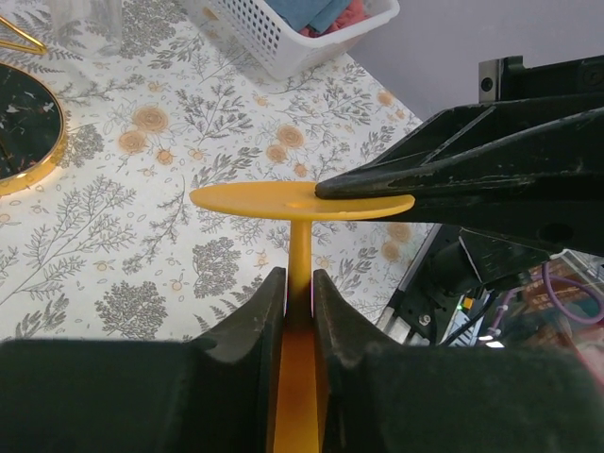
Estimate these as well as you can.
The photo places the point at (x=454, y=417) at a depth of 3.1 cm.
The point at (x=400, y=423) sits 3.2 cm from the camera.
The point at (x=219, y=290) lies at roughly 38.7 cm from the camera.
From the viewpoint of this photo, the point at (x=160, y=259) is 37.6 cm away.
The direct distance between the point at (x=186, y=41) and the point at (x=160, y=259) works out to 33.0 cm.
